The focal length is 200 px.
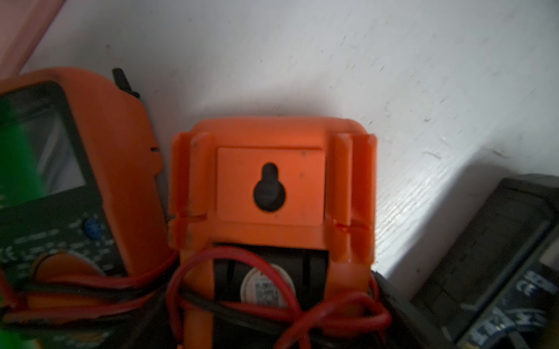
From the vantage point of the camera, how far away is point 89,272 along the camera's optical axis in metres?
0.089

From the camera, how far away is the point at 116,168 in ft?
0.290

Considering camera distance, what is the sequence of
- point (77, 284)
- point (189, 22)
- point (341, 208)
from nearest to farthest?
point (341, 208) → point (77, 284) → point (189, 22)

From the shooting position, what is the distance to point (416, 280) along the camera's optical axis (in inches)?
4.42

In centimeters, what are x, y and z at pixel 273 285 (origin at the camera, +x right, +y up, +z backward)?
(-0.1, -3.7, -6.7)

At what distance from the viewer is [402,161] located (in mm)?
103

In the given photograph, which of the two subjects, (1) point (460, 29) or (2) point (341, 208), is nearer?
(2) point (341, 208)

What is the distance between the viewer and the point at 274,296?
0.068m

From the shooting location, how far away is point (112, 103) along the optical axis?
91mm

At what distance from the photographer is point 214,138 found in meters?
0.071

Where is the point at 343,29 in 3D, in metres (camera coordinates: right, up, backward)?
(0.034, 0.066, -0.098)

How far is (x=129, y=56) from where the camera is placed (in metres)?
0.116

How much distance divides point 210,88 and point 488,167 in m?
0.152

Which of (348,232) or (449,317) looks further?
(449,317)

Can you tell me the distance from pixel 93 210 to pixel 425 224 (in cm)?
16.2

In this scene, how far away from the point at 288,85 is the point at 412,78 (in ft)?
0.201

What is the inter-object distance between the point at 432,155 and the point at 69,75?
0.169 meters

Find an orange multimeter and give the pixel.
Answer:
(272, 184)
